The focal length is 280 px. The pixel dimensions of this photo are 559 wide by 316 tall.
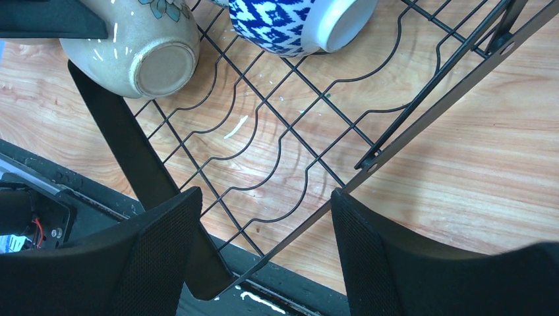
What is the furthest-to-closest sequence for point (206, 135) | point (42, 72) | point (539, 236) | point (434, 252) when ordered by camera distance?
point (42, 72) > point (206, 135) > point (539, 236) > point (434, 252)

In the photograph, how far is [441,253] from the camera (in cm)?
6.4

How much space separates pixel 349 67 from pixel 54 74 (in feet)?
1.523

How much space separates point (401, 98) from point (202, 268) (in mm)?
210

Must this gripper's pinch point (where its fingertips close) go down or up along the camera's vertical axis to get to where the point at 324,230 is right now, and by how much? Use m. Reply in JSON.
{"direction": "down", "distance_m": 0.043}

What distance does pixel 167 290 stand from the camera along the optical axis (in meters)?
0.102

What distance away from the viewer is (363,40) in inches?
9.40

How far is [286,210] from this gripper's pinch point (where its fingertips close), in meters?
0.109

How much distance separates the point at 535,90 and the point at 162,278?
9.62 inches

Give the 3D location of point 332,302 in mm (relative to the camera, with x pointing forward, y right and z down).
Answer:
(231, 46, 120)

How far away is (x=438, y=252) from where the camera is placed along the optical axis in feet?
0.216

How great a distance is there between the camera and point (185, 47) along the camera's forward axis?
24.9cm

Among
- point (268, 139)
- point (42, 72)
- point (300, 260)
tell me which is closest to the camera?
point (300, 260)

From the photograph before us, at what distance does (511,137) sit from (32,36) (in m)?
0.334

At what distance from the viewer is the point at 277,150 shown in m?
0.262

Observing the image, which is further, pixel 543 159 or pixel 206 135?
pixel 206 135

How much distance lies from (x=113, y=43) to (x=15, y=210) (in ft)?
1.058

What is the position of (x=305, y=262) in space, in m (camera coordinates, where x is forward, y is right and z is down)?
(0.241, 0.024, 0.090)

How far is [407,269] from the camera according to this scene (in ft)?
0.200

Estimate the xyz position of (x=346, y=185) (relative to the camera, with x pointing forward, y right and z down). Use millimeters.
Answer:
(197, 48, 21)

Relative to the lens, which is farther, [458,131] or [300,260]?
[300,260]

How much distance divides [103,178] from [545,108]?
0.446 metres

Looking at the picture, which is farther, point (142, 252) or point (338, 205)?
point (338, 205)

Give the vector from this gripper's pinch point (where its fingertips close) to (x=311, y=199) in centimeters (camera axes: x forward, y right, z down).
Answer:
(9.5, 3.6, 1.8)

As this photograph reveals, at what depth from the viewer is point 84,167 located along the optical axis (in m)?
0.387

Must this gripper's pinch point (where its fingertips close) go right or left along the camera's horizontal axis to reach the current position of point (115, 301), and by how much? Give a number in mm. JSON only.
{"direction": "left", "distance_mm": 34}

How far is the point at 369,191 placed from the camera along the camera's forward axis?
22.4 cm
